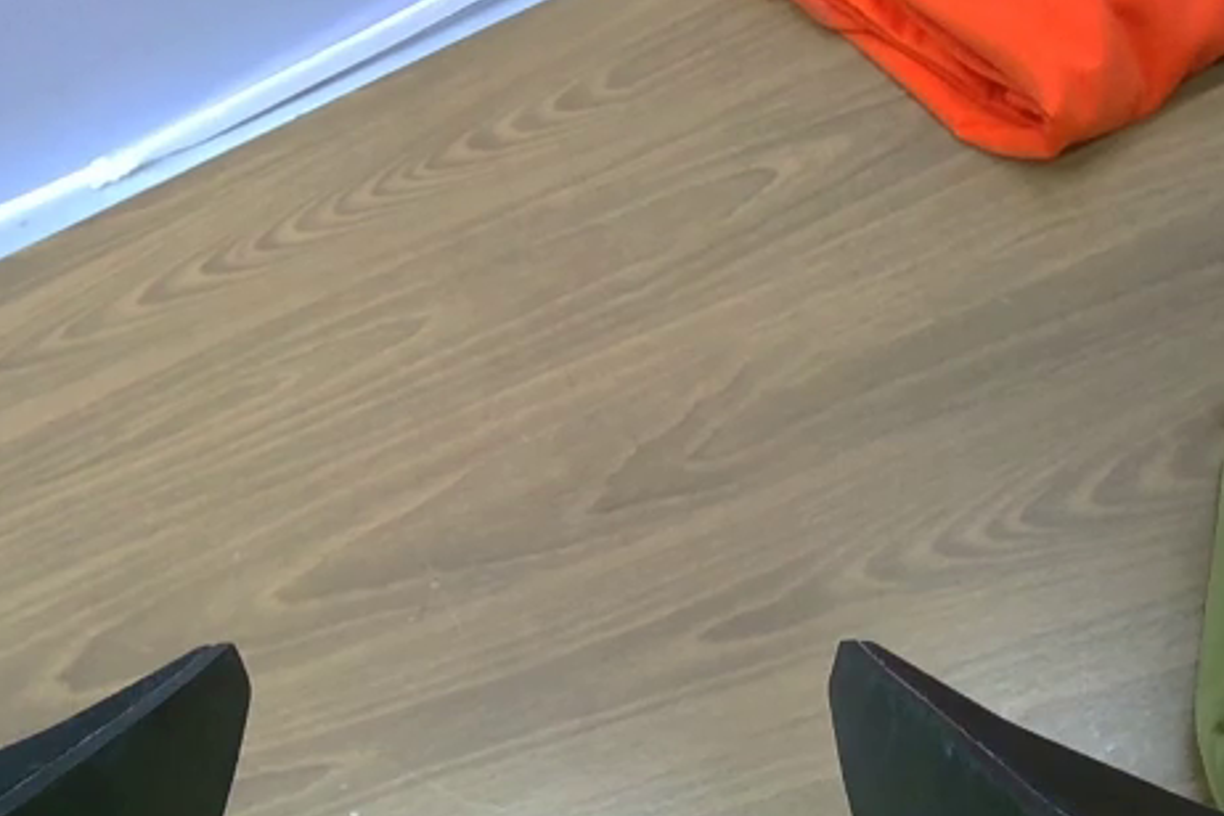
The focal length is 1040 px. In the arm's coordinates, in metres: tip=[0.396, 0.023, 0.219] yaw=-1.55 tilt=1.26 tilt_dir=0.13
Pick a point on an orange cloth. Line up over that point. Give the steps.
Orange cloth: pixel (1039, 17)
Spot straight below the gripper: (771, 811)
Gap right in the image ~ 0.115 m
Gap up in the image ~ 0.240 m
Image right, in the arm's axes = (cos(yaw), sin(yaw)) = (cos(-1.55), sin(-1.55)) = (0.021, -1.000)
Image up, in the arm's axes = (-sin(yaw), cos(yaw)) = (1.000, 0.021)
Move = gap right * image right + gap up * image up = 0.115 * (0.021, -1.000) + 0.240 * (1.000, 0.021) = (0.242, -0.110) m
Target = tip + move = (0.396, 0.023) + (0.242, -0.110) = (0.638, -0.087) m
Distance to move = sqrt(0.242**2 + (-0.110)**2) = 0.266 m
Lined up to begin with (within 0.02 m)? 0.266 >= 0.02, so no
